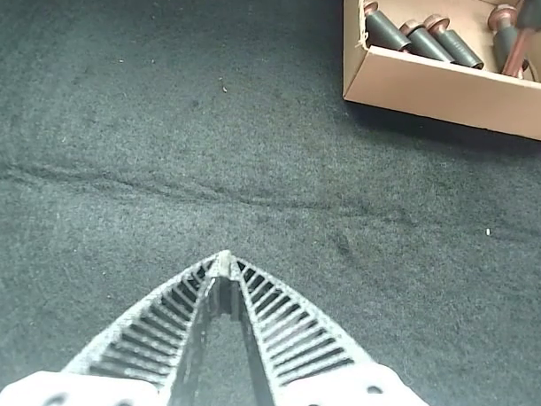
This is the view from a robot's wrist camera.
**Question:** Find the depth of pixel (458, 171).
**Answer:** 241 mm

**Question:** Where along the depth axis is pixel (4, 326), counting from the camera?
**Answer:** 152 mm

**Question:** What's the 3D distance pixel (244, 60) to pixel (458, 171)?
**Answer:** 144 mm

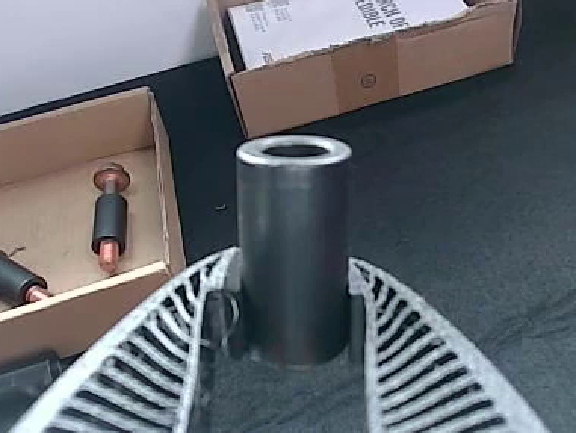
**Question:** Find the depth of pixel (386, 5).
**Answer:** 460 mm

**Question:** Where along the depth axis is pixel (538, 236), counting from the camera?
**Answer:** 340 mm

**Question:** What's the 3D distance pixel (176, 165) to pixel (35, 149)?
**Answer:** 91 mm

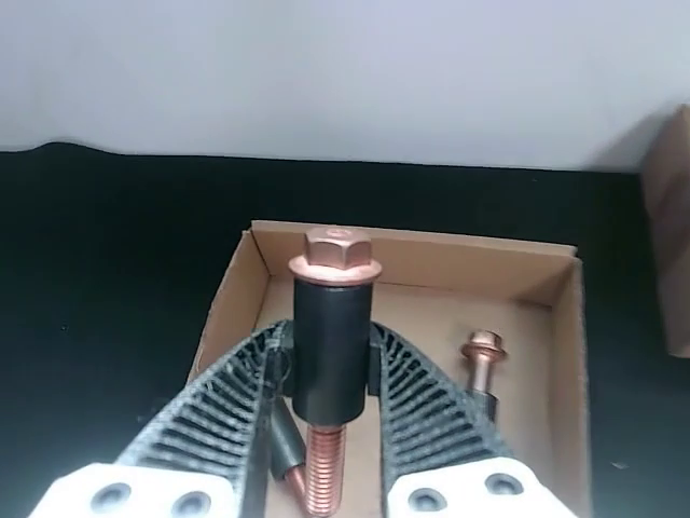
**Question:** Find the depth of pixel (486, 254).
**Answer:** 239 mm

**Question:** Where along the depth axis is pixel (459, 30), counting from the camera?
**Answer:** 252 mm

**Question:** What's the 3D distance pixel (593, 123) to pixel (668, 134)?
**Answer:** 38 mm

